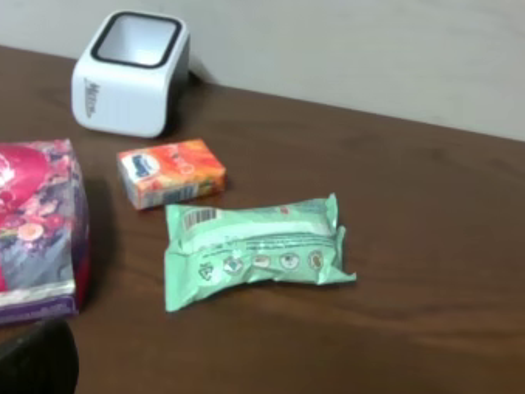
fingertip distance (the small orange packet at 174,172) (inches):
13
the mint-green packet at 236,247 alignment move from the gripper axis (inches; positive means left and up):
2, -4
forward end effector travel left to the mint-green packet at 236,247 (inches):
8
